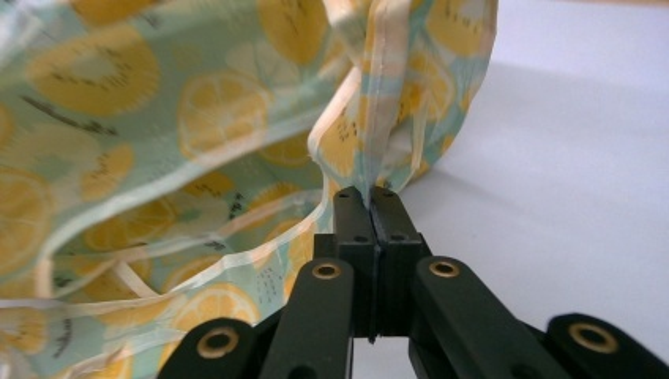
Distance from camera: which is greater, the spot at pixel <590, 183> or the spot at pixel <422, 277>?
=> That would be the spot at pixel <590, 183>.
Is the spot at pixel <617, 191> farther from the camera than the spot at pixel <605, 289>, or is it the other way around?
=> The spot at pixel <617, 191> is the farther one.
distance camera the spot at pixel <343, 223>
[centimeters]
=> Roughly 8.7 cm.
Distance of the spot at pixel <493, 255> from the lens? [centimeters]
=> I'd estimate 17.6 cm.
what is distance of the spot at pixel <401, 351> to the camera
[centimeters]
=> About 15.5 cm.
